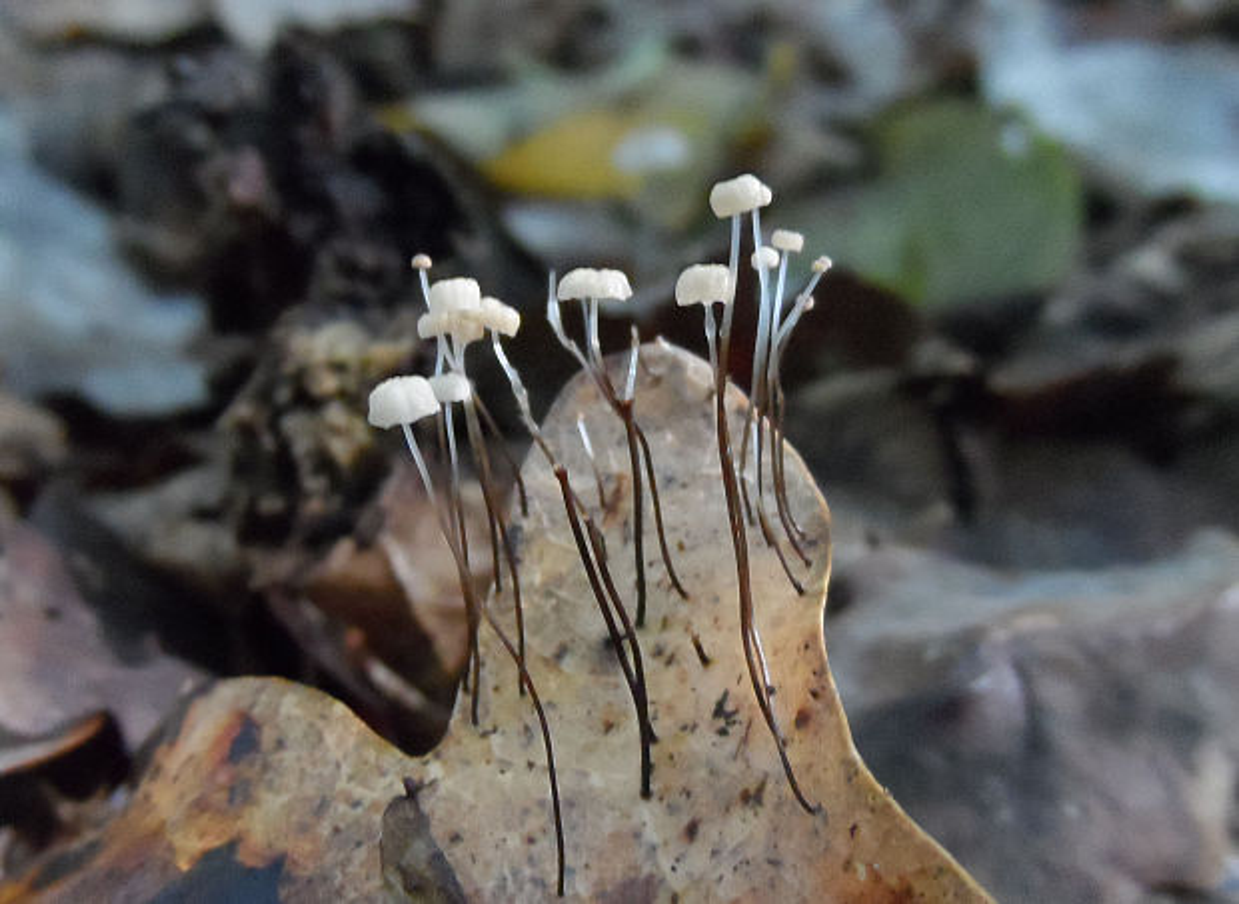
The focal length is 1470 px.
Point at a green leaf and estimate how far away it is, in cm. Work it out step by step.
Pixel: (956, 209)
Edge pixels: (790, 219), (1080, 201)
Span in the image = √((1080 - 790)² + (219 - 201)²) = 291 px
Physical span ≈ 3.3 cm
Depth = focal length · physical span / span in the image = 1470 · 3.3 / 291 = 16.7 cm
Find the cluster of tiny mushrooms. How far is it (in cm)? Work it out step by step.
Pixel: (742, 505)
Edge pixels: (562, 889), (718, 187)
Span in the image = √((718 - 562)² + (889 - 187)²) = 719 px
Physical span ≈ 4.7 cm
Depth = focal length · physical span / span in the image = 1470 · 4.7 / 719 = 9.6 cm
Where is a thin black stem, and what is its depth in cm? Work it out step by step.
Pixel: (744, 567)
Edge pixels: (708, 315), (808, 811)
Span in the image = √((808 - 708)² + (811 - 315)²) = 506 px
Physical span ≈ 3.1 cm
Depth = focal length · physical span / span in the image = 1470 · 3.1 / 506 = 9.0 cm
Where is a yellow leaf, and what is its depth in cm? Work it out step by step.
Pixel: (568, 159)
Edge pixels: (484, 173), (632, 127)
Span in the image = √((632 - 484)² + (173 - 127)²) = 155 px
Physical span ≈ 1.9 cm
Depth = focal length · physical span / span in the image = 1470 · 1.9 / 155 = 18.0 cm
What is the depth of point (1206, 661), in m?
0.103
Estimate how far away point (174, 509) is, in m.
0.135
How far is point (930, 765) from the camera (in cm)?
9.7
